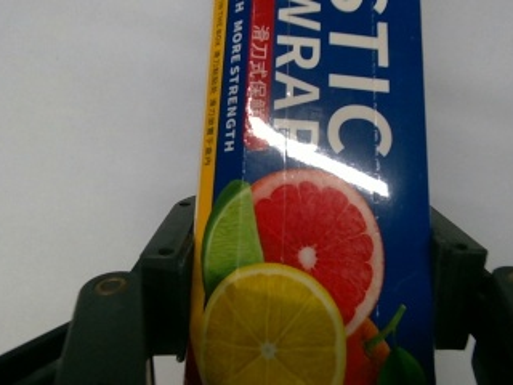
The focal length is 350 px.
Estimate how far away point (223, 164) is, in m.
0.076
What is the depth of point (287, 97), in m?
0.077
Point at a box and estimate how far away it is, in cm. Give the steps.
Pixel: (319, 161)
Opposite edges: (199, 191), (427, 191)
Apparent size = 427 − 199 = 228 px
Real size ≈ 4.9 cm
Distance = focal length × real size ÷ apparent size = 350 × 4.9 ÷ 228 = 7.5 cm
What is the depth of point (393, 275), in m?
0.071
